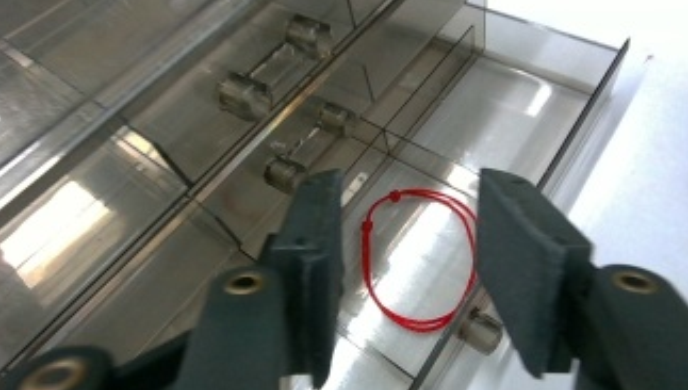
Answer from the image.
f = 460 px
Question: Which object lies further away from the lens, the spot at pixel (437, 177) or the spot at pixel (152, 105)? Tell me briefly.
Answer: The spot at pixel (437, 177) is farther.

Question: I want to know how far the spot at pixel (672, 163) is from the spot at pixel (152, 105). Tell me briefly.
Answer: Roughly 18.9 centimeters.

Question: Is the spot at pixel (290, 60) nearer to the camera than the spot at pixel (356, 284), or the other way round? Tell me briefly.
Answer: The spot at pixel (290, 60) is nearer.

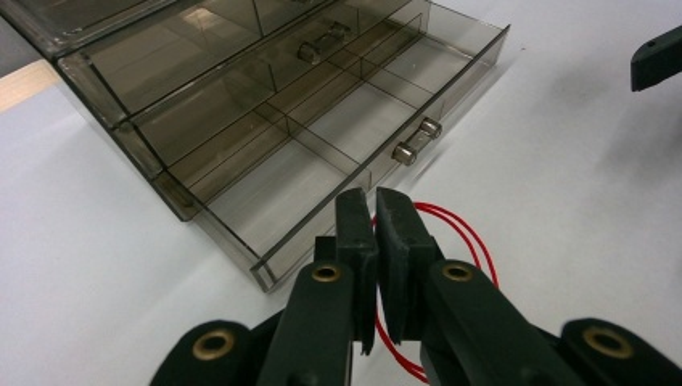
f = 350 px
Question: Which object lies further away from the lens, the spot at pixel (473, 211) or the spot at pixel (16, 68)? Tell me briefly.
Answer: The spot at pixel (16, 68) is farther.

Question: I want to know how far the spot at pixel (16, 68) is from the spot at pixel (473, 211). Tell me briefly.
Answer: Roughly 41.0 centimeters.

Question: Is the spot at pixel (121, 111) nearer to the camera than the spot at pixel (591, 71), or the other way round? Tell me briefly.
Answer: The spot at pixel (121, 111) is nearer.

